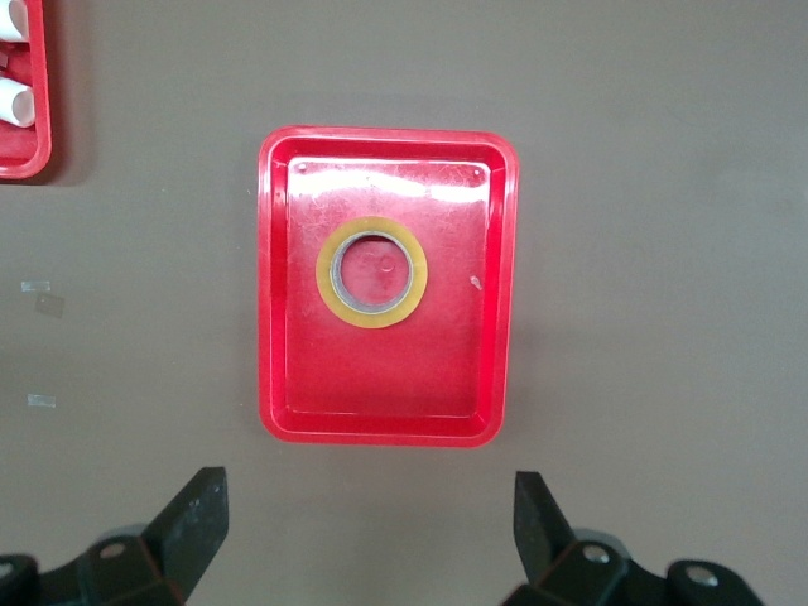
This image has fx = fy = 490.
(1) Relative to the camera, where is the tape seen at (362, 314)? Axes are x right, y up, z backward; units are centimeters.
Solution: (-4.4, -1.0, -49.4)
